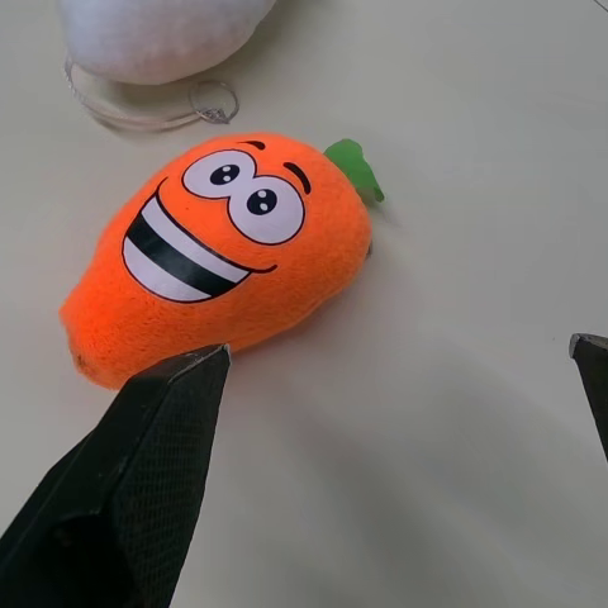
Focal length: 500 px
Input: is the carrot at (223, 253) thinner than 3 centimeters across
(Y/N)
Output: N.
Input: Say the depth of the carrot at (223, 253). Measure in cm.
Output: Approx. 15 centimeters.
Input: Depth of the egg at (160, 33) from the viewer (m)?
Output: Approx. 0.18 meters.
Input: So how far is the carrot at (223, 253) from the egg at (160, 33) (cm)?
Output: Approx. 10 centimeters.
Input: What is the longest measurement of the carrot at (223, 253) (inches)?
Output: Approx. 4 inches.
